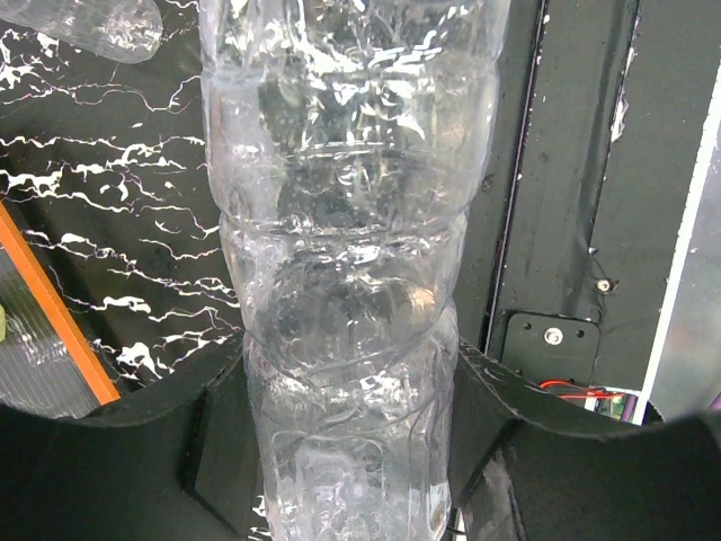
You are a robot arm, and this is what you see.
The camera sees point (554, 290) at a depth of 0.35 m.
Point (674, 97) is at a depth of 0.31 m.
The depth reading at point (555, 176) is 0.33 m.
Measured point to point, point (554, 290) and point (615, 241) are 0.06 m apart.
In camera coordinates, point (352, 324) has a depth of 0.09 m.
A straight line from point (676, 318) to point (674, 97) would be 0.16 m long.
